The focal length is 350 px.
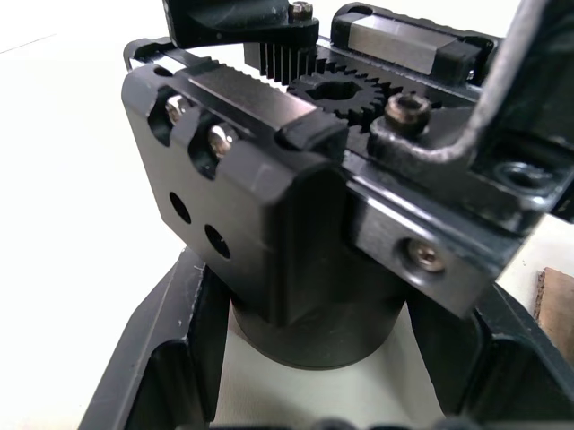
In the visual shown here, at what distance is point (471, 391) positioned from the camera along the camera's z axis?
63mm

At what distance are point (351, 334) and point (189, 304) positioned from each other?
0.119ft

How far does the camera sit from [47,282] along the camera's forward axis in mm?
105

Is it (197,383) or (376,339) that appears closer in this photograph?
(197,383)

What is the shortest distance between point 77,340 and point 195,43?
0.081 metres

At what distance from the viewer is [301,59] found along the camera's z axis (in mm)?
70

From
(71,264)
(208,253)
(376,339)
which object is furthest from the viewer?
(71,264)

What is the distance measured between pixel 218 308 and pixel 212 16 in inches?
2.22

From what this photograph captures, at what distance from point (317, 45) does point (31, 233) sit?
0.362 ft

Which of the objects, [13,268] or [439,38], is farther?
[13,268]

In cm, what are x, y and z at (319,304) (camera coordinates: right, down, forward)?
(0.5, 1.5, 6.0)

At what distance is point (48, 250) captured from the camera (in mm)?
113

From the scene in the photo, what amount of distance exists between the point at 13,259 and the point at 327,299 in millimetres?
105

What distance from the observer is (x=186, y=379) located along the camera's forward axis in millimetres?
60

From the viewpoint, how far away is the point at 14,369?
0.285ft

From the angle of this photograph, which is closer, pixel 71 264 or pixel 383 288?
pixel 383 288

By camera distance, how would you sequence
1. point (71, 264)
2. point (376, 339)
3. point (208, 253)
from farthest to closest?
point (71, 264)
point (376, 339)
point (208, 253)

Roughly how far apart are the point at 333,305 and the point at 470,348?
0.082 feet

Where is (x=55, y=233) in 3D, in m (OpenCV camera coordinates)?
(-0.078, 0.006, 0.117)

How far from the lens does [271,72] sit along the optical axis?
0.081 metres

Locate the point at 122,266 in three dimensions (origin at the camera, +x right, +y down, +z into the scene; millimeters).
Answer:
(-51, 16, 108)

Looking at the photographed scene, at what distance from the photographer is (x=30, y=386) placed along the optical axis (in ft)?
0.277

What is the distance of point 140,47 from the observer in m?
0.065
